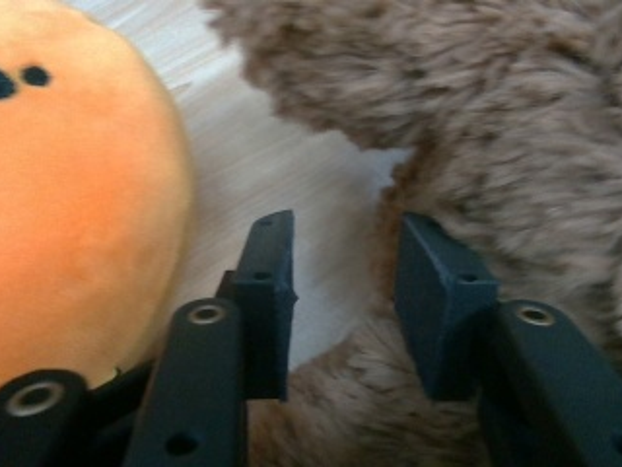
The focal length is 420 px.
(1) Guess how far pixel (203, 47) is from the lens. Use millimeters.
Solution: about 240 mm
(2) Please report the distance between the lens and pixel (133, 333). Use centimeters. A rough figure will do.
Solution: about 11 cm
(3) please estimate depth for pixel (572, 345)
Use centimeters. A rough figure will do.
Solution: about 6 cm
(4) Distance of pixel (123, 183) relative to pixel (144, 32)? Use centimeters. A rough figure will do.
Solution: about 19 cm
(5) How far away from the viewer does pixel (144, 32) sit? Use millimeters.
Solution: about 252 mm
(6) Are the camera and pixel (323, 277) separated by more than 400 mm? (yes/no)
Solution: no
